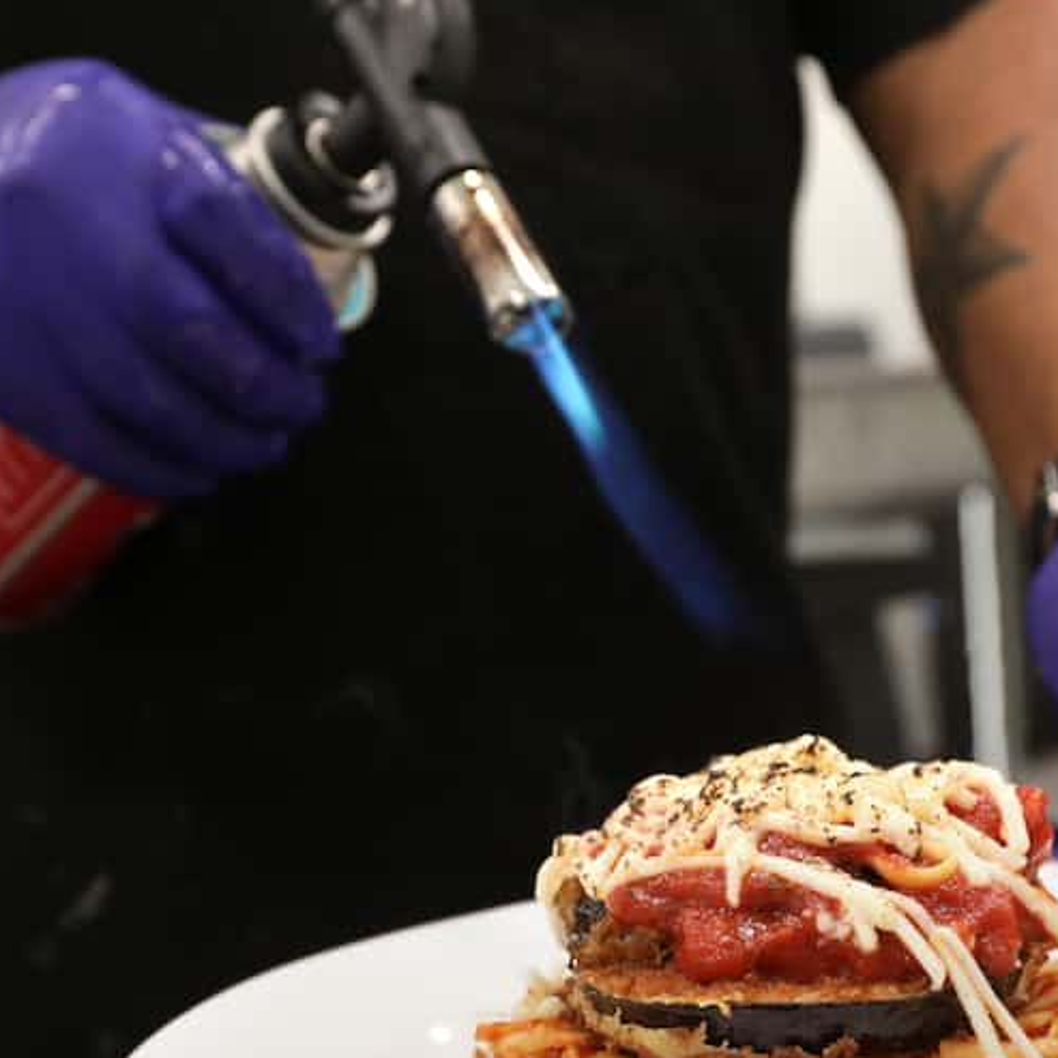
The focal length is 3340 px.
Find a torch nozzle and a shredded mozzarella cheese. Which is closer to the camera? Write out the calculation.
Torch nozzle: at (498, 258), depth ≈ 74.4 cm
Shredded mozzarella cheese: at (825, 818), depth ≈ 67.2 cm
Depths: 67.2 < 74.4
Answer: shredded mozzarella cheese
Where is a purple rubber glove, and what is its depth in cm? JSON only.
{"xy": [65, 271], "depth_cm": 87.6}
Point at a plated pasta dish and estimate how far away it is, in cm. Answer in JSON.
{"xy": [812, 994], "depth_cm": 65.2}
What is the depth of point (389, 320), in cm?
98.4
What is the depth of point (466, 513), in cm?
99.2
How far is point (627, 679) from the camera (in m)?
1.01
